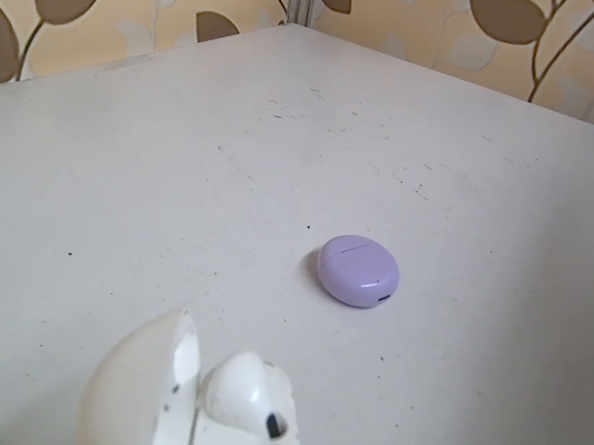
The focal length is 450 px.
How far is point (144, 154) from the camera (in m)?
0.376
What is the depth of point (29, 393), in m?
0.202
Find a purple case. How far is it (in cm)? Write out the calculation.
Position in the image: (359, 274)
Edges: (328, 242), (386, 299)
Size in the image = sqrt((386 - 328)^2 + (299 - 242)^2) = 81 px
True size: about 4.6 cm
Distance = focal length * true size / size in the image = 450 * 4.6 / 81 = 25.6 cm
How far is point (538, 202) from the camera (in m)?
0.385
